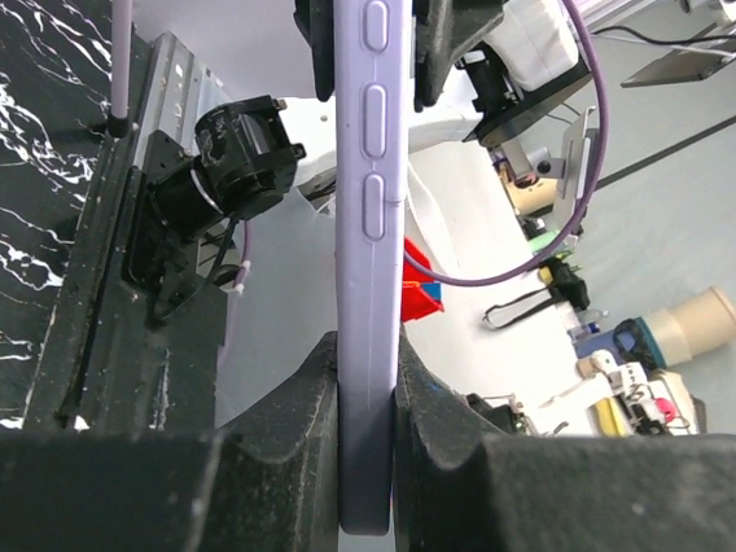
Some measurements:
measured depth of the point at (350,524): 10.9 cm
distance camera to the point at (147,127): 52.8 cm
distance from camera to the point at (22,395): 30.3 cm
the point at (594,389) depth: 97.1 cm
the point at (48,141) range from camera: 40.3 cm
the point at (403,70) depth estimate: 8.8 cm
